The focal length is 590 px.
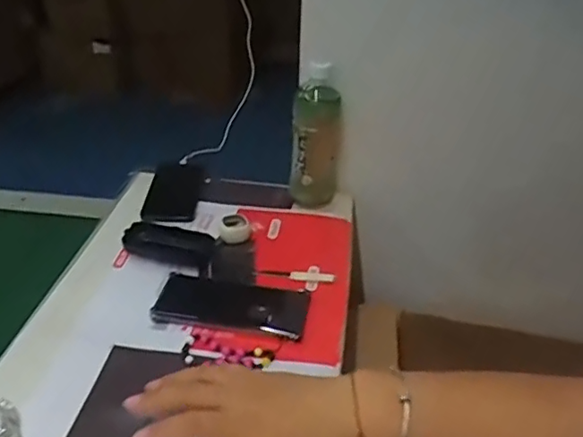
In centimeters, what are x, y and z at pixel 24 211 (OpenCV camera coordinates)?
(-41.8, -1.0, 92.3)

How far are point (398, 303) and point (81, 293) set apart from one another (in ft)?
2.09

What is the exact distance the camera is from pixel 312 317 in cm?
65.6

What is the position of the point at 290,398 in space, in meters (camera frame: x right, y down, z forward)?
(-0.001, 0.131, 0.431)

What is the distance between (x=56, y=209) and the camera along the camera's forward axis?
0.92 m

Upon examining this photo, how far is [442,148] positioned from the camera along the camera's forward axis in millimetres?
697

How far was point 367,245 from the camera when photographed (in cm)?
103.0

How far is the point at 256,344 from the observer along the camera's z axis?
0.61 metres

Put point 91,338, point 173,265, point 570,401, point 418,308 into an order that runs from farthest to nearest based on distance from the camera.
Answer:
point 418,308, point 173,265, point 91,338, point 570,401

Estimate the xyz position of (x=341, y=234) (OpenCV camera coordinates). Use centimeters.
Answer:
(6.8, 2.1, 80.5)

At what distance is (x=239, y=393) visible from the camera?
42.9 cm

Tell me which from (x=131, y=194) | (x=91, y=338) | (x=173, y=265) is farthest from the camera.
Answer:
(x=131, y=194)

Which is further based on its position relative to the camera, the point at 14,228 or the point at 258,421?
the point at 14,228

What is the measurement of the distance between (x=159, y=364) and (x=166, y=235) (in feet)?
0.66

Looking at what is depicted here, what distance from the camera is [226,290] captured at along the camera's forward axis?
2.275ft

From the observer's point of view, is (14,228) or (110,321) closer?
(110,321)

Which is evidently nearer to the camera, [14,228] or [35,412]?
[35,412]

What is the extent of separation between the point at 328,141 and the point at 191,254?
0.798ft

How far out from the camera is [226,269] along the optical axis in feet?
2.32

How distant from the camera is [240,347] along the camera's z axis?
0.61m

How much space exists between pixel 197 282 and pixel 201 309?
0.118 ft

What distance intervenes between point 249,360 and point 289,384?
0.15m

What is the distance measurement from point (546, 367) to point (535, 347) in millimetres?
37
